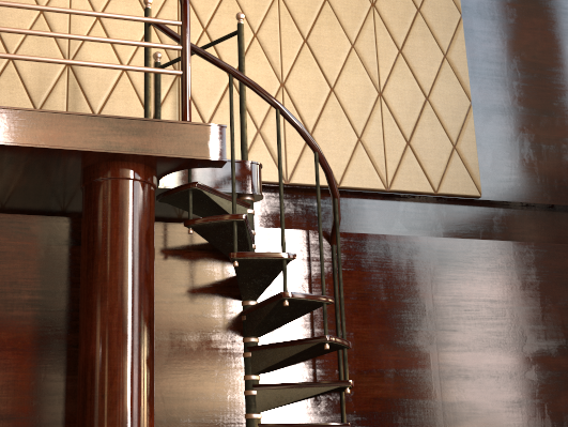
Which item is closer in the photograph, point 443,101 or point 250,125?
point 250,125

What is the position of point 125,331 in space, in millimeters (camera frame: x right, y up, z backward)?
(-626, -465, -3735)

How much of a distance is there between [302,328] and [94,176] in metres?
1.21

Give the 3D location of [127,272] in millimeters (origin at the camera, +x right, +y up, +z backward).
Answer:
(-631, -237, -3806)

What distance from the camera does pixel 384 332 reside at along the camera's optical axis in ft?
14.9

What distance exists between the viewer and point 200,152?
3.95 m

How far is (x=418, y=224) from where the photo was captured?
5524 millimetres

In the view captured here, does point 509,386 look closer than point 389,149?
Yes

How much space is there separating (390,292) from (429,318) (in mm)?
227

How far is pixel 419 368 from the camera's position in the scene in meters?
4.54

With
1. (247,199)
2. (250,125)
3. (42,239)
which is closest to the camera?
(42,239)

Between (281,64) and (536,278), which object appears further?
(281,64)

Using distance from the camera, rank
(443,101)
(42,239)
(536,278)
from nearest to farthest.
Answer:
(42,239)
(536,278)
(443,101)

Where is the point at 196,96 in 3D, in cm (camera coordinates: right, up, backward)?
(-48, 64, -517)

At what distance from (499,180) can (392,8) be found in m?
1.22

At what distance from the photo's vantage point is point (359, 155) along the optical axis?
5.41m

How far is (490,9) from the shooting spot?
238 inches

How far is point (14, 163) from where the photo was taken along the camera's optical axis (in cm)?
388

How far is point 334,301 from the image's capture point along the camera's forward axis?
450cm

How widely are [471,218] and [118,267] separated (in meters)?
2.57

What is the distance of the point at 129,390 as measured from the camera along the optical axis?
3.68 meters

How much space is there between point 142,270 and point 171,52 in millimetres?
1752

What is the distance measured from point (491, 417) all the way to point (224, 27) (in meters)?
2.53
